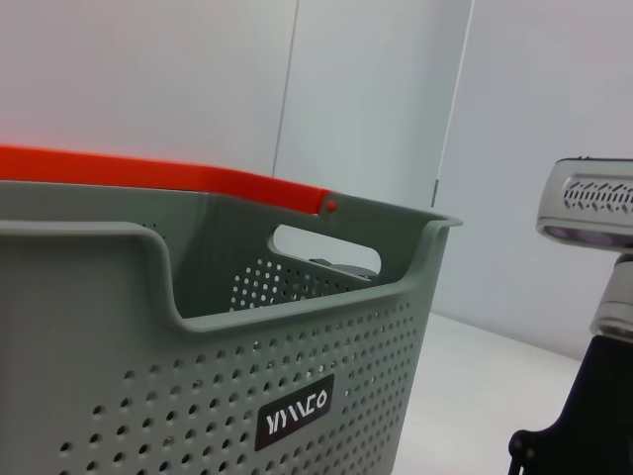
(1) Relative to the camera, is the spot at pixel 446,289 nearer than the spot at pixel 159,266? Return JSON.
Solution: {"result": false}
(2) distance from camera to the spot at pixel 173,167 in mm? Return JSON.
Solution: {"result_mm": 515}
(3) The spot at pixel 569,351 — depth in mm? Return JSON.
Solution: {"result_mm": 853}
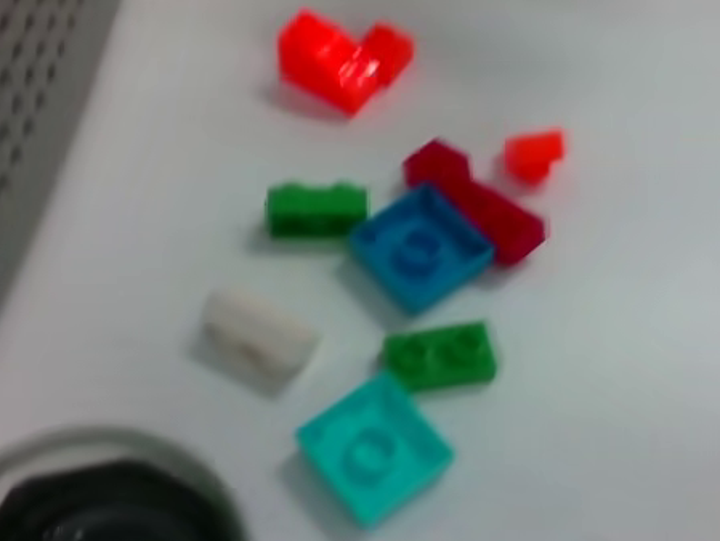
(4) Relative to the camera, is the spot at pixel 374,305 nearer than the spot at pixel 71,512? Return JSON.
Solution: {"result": false}
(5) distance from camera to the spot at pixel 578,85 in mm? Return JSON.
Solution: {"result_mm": 343}
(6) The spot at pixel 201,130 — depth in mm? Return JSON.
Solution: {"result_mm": 332}
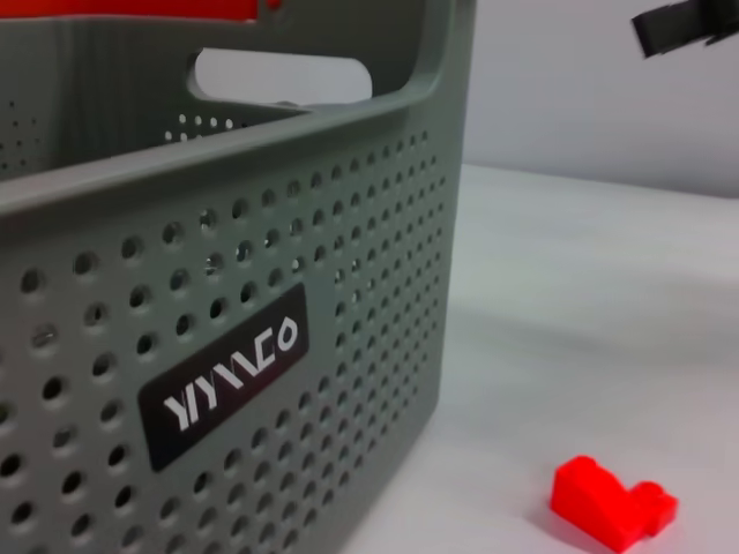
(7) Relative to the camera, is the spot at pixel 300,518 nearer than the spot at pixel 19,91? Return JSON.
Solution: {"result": true}
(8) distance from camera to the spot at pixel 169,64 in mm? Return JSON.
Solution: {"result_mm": 380}
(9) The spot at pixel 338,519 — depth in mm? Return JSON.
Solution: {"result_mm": 233}
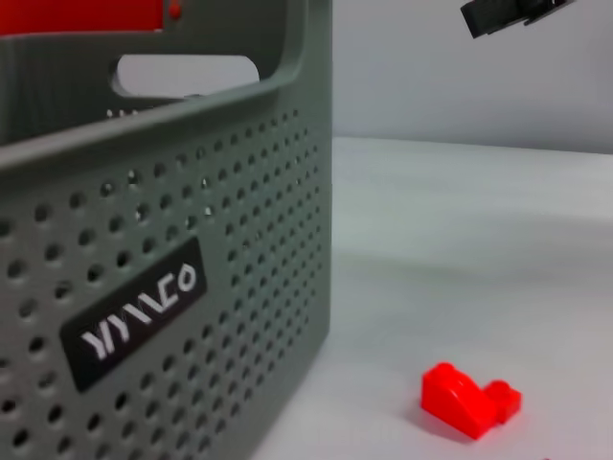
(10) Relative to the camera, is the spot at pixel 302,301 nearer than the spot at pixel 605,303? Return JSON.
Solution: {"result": true}
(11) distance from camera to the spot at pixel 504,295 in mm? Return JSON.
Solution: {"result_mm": 386}
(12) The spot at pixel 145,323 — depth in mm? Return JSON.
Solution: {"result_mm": 175}
